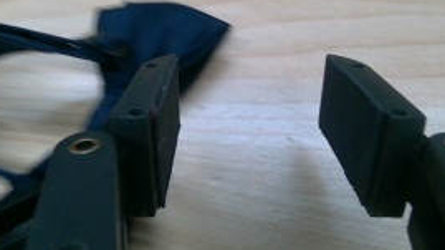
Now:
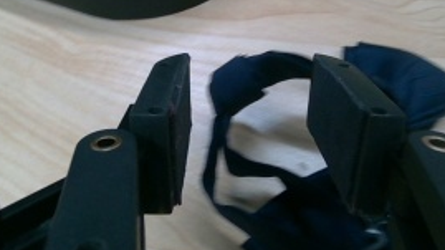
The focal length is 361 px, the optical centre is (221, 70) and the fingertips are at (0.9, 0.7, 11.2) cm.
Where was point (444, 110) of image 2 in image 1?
[203, 58]
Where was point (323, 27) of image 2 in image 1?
out of view
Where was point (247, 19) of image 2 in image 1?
out of view
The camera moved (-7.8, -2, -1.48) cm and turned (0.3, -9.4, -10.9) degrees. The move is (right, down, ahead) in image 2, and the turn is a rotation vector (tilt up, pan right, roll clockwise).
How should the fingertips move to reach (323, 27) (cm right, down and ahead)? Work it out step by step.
Match in image 1: out of view, so can't triangulate
Estimated depth ≈ 18.8 cm
Right of the camera = (x - centre x) × depth / focal length = (323 - 221) × 18.8 / 361 = 5.3 cm
Down from the camera = (y - centre y) × depth / focal length = (27 - 70) × 18.8 / 361 = -2.2 cm
From the fingertips = (right, down, depth) - fingertips = (5.3, -2.2, 18.8) - (0.9, 0.7, 11.2) = (4.4, -2.9, 7.6) cm
Between the fingers? no
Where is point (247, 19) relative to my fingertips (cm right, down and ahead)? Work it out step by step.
Match in image 1: out of view, so can't triangulate
Estimated depth ≈ 19.6 cm
Right of the camera = (x - centre x) × depth / focal length = (247 - 221) × 19.6 / 361 = 1.4 cm
Down from the camera = (y - centre y) × depth / focal length = (19 - 70) × 19.6 / 361 = -2.8 cm
From the fingertips = (right, down, depth) - fingertips = (1.4, -2.8, 19.6) - (0.9, 0.7, 11.2) = (0.5, -3.5, 8.4) cm
Between the fingers? no
